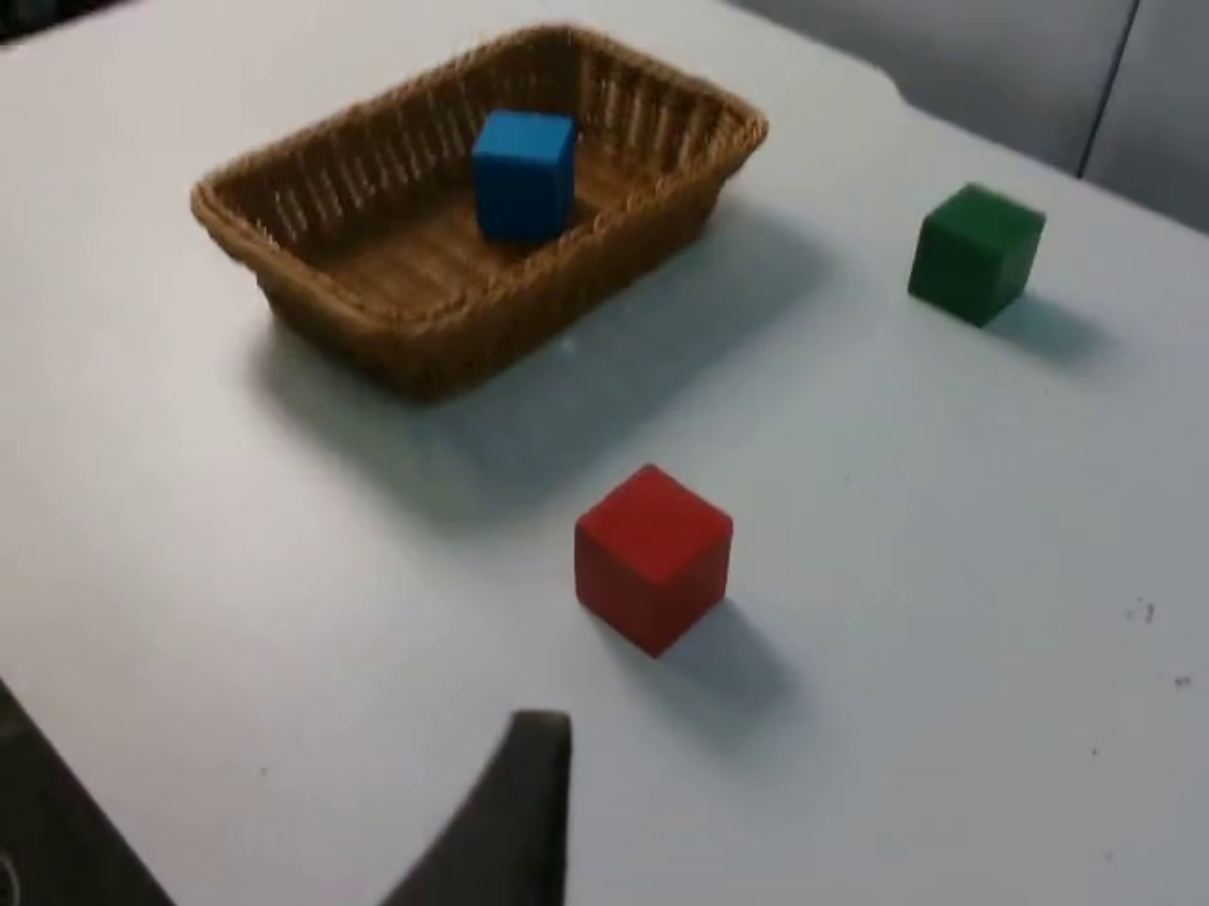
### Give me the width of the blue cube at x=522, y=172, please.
approximately 2.3 inches

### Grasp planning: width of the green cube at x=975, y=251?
approximately 2.7 inches

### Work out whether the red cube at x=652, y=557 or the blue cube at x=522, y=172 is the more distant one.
the blue cube

